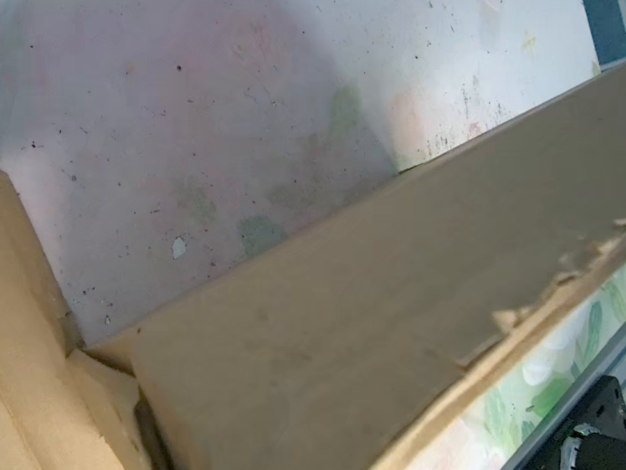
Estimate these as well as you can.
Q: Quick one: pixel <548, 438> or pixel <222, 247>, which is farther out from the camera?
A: pixel <548, 438>
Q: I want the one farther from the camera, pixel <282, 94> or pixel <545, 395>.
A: pixel <545, 395>
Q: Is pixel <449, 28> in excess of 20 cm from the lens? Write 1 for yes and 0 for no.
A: 1
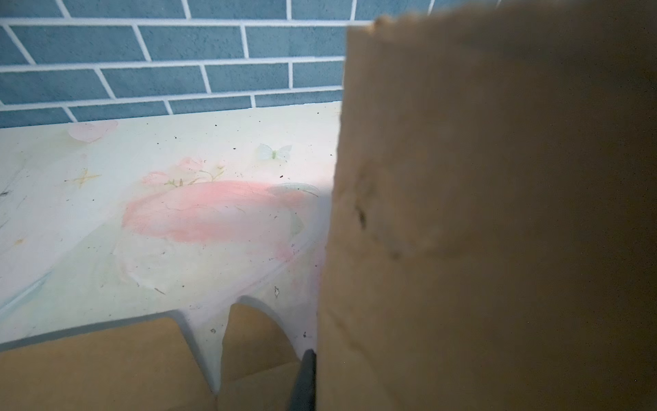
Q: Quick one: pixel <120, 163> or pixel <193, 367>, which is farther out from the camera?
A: pixel <120, 163>
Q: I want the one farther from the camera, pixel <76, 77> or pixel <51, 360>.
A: pixel <76, 77>
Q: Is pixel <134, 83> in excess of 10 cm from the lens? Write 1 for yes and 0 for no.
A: 1
